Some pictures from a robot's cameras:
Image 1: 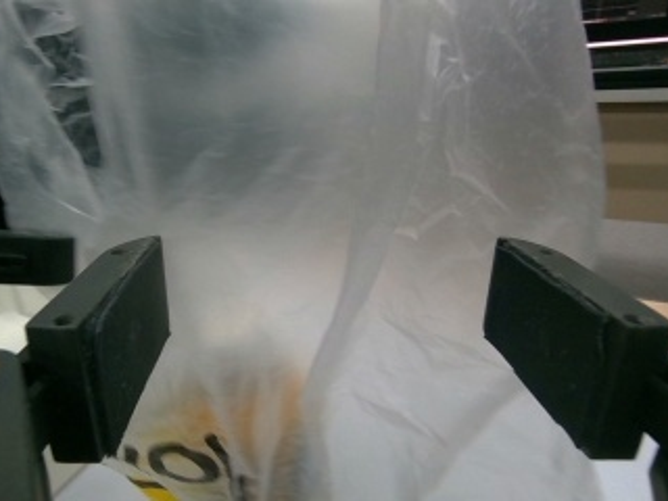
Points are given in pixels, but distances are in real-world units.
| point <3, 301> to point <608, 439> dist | 60 cm |
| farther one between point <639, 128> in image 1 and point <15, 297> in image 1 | point <639, 128> in image 1 |
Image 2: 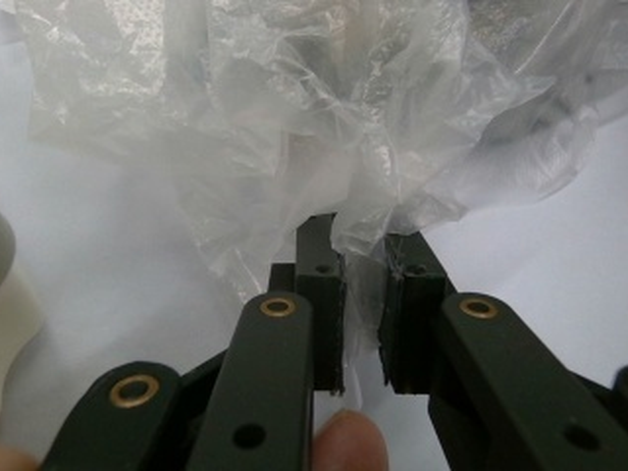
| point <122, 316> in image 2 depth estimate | 11 cm |
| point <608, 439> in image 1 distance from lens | 8 cm |
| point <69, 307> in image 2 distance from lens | 11 cm |
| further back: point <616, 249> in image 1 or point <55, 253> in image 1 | point <616, 249> in image 1 |
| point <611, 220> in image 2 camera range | 14 cm |
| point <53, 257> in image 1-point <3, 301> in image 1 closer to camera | point <53, 257> in image 1 |
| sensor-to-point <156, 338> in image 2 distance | 11 cm |
